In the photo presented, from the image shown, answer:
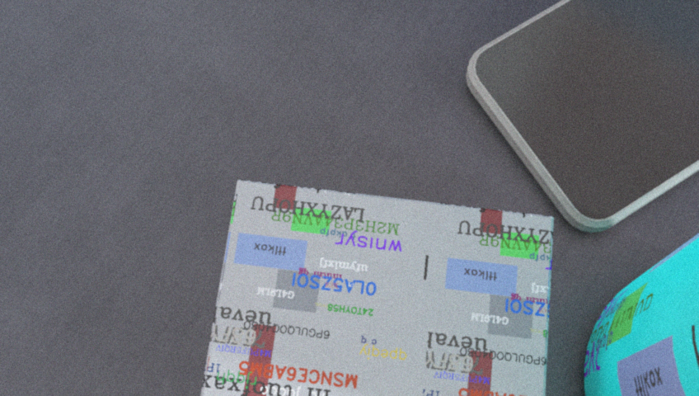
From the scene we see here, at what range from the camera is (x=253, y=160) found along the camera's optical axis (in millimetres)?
273

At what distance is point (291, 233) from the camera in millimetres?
238

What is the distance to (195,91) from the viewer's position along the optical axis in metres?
0.280

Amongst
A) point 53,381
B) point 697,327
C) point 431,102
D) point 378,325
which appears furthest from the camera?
point 431,102

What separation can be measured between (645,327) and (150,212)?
5.76 inches

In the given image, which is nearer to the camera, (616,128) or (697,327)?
(697,327)

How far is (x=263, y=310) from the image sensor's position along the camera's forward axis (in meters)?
0.231

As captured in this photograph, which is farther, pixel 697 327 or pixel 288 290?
pixel 288 290

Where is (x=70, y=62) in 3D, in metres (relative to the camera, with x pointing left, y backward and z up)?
(0.090, -0.283, 0.044)

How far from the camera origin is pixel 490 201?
26.9 centimetres

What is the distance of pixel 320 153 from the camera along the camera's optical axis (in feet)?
0.899

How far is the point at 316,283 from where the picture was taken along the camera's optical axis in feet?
0.766

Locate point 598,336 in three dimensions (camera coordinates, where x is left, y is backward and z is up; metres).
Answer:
(-0.068, -0.240, -0.038)

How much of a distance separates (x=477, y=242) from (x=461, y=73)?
69 millimetres

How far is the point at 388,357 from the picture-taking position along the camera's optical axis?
0.227m

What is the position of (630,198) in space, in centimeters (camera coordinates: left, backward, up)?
(-8.3, -26.1, 0.0)

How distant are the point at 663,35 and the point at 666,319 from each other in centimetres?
12.5

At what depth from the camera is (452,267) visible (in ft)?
0.772

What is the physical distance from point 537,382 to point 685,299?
59 mm

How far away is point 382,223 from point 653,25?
115 millimetres

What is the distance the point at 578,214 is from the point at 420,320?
0.207ft

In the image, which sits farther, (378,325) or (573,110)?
(573,110)

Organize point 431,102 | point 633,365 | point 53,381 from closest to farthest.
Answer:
point 633,365 < point 53,381 < point 431,102
